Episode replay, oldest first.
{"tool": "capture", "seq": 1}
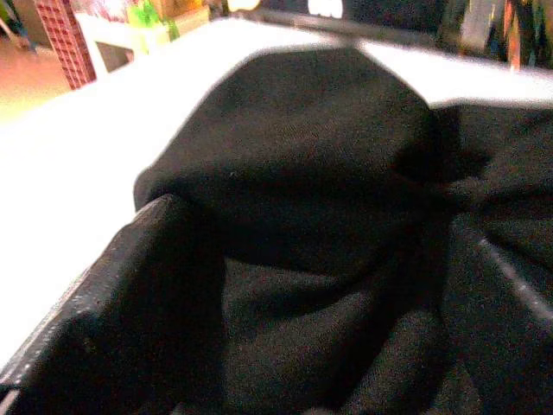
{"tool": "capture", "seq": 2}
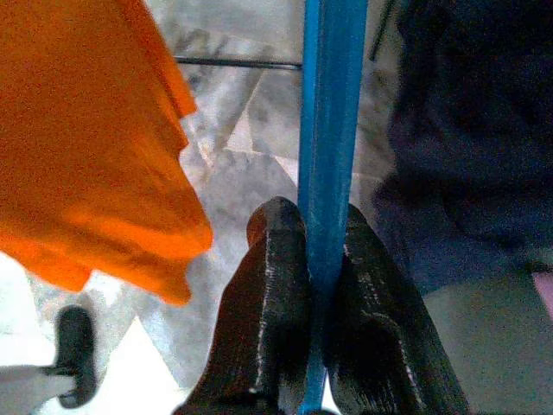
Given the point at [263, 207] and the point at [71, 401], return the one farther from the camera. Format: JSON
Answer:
{"value": "point at [71, 401]"}
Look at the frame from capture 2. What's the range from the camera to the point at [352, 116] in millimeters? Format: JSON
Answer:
{"value_mm": 61}
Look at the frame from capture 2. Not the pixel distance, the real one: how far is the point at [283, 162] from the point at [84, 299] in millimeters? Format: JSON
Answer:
{"value_mm": 468}
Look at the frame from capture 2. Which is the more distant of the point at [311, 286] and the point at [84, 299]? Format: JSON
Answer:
{"value": "point at [84, 299]"}
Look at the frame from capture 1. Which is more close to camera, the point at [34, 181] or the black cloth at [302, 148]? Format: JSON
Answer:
{"value": "black cloth at [302, 148]"}
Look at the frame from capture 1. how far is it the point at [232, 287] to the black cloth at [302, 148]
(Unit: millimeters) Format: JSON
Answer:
{"value_mm": 40}
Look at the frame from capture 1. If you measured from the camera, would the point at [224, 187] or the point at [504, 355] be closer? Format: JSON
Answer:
{"value": "point at [504, 355]"}
